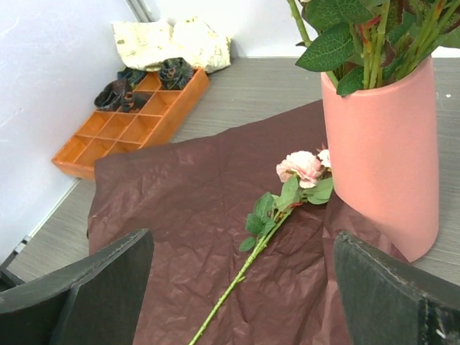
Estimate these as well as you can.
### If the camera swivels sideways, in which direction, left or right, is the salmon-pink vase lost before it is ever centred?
left

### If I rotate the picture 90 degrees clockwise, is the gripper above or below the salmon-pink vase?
above

